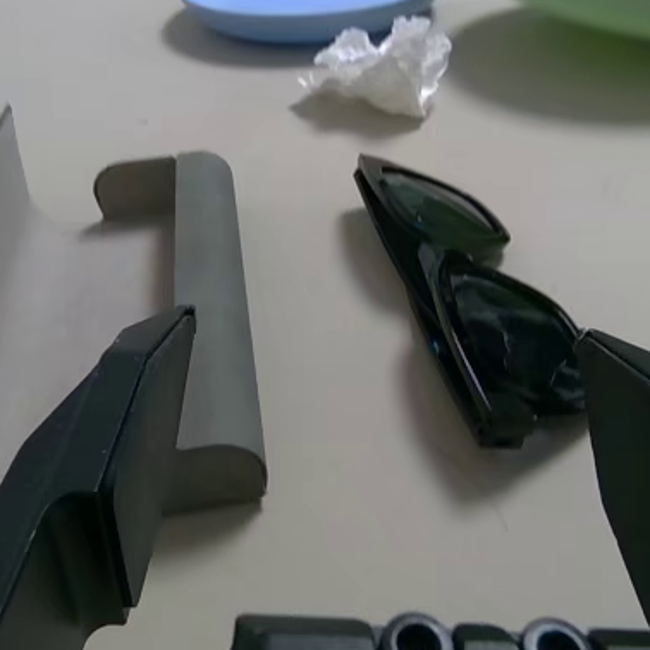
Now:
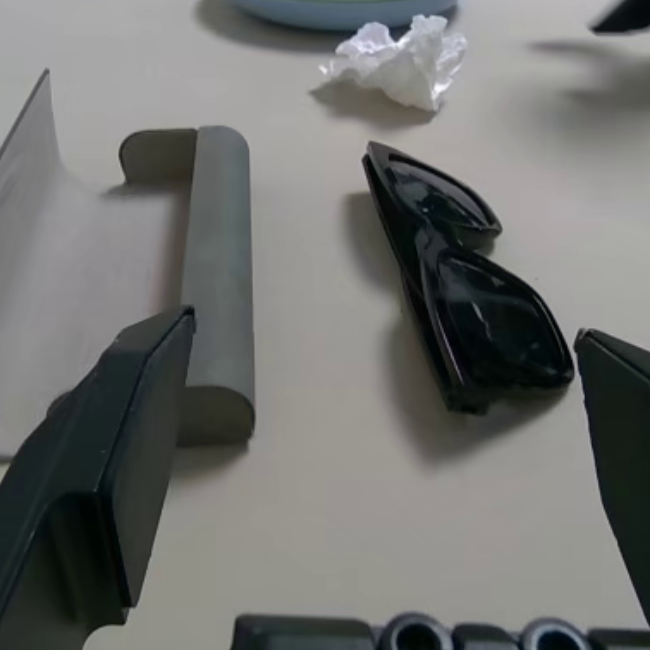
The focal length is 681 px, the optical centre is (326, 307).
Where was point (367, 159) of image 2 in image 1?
[359, 173]
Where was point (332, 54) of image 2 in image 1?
[311, 65]
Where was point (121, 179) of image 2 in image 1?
[98, 217]
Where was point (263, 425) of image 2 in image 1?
[276, 479]
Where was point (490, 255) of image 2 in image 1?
[501, 267]
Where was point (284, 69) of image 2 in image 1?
[261, 87]
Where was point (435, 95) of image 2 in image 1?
[423, 100]
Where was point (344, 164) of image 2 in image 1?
[335, 181]
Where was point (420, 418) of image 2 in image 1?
[447, 456]
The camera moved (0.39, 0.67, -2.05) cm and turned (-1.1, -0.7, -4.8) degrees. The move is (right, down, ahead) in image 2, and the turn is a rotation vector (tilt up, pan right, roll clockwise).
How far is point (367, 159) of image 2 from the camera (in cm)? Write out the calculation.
Same point in image 1: (359, 173)
Lens distortion: small
Without the rotation = (359, 173) rotated by (1.1, 0.7, 4.8) degrees = (379, 163)
Disparity in x = 379 − 367 = 12 px
Pixels from centre = 379 − 326 = 53 px
Depth = (focal length × move right − pixels from centre × move ahead) / disparity = (681 × 0.39 − 53 × (-2.05)) / 12 = (265.59 − (-108.65)) / 12 = 374.24 / 12 = 31.2 cm
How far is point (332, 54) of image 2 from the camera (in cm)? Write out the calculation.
Same point in image 1: (311, 65)
Lens distortion: small
Without the rotation = (311, 65) rotated by (1.1, 0.7, 4.8) degrees = (340, 50)
Disparity in x = 340 − 332 = 8 px, too small to triangulate
Depth by eye ≈ 43.8 cm
